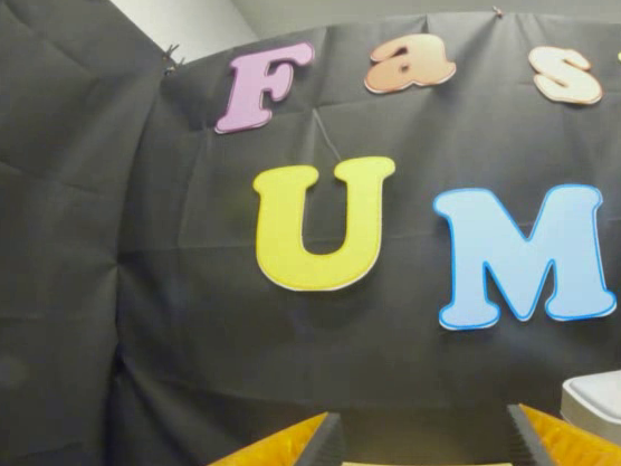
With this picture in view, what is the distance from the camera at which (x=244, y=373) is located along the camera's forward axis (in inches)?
31.38

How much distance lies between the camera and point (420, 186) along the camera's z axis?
2.474 ft

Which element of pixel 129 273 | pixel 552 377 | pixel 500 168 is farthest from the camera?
pixel 129 273

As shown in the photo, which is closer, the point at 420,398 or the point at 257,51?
the point at 420,398

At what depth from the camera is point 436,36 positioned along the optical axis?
875 mm

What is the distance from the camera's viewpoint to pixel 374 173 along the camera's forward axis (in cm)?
79.1

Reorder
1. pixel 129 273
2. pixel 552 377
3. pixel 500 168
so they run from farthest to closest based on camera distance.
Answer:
pixel 129 273, pixel 500 168, pixel 552 377

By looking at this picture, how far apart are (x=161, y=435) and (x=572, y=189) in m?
1.356

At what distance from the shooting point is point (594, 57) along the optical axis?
678 mm

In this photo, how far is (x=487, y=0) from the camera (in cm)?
163.1

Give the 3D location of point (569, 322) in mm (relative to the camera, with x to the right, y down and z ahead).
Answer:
(519, 208, 567)

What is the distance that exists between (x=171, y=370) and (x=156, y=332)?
0.405ft

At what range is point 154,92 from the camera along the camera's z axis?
1.287 meters

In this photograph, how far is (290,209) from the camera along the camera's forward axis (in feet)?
2.765

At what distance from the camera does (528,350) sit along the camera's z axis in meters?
0.590

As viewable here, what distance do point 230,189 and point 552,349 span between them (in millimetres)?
891

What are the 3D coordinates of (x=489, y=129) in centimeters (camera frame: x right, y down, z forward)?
(40.4, -29.0, 73.5)

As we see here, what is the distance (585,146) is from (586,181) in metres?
0.110

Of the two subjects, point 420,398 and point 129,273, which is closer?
point 420,398

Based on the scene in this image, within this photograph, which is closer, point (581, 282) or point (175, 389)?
point (581, 282)

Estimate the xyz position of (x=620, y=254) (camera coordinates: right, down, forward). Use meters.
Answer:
(0.649, 0.040, 0.548)

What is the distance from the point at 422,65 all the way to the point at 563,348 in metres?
0.896

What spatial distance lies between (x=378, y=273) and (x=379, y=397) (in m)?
0.308
